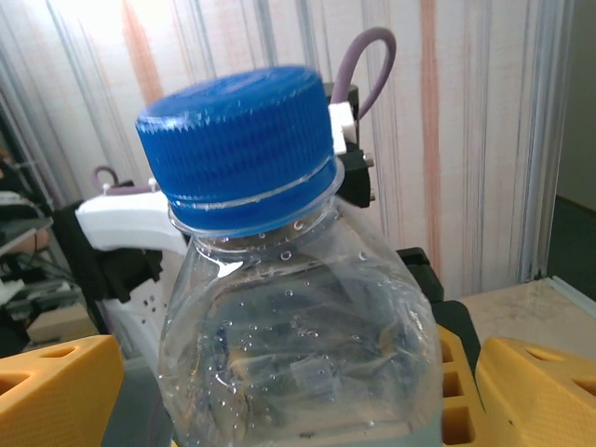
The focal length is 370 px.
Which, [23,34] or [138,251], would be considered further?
[23,34]

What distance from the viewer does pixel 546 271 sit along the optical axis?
88.2 cm

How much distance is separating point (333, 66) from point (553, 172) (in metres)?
0.530

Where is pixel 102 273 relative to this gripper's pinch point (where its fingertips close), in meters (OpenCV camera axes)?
(-0.221, 0.026, 0.323)

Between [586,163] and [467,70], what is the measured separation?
7.224 feet

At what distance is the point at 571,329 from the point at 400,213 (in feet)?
1.287

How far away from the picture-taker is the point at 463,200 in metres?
0.821

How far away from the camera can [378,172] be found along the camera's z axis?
77.5 cm

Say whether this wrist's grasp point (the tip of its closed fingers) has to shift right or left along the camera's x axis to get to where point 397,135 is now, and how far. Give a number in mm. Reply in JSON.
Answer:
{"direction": "right", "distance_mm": 207}

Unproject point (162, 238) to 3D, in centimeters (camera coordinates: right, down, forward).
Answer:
(-12.1, 1.6, 33.2)

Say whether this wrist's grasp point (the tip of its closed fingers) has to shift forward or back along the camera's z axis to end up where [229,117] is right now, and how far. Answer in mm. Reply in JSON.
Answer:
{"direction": "back", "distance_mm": 40}

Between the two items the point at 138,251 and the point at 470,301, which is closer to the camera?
the point at 138,251

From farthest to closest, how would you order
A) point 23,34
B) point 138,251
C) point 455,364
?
point 23,34
point 138,251
point 455,364

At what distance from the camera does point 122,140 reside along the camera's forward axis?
0.693m

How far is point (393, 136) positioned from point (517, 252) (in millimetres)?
446

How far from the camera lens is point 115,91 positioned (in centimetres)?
66.1

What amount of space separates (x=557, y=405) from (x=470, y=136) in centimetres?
79.8

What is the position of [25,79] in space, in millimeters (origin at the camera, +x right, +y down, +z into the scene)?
(-474, -249, 638)

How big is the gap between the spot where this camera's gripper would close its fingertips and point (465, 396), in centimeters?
5.9

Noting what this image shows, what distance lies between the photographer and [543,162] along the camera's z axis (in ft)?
2.563

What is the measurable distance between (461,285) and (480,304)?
0.101 meters

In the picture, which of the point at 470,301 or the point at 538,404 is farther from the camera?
the point at 470,301

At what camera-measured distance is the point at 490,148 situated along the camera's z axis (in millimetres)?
780

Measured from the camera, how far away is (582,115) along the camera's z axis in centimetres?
224.4

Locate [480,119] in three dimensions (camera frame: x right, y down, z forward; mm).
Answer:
(384, -210, 754)

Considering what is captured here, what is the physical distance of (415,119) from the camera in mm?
741

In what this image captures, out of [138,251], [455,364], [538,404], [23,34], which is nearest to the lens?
[538,404]
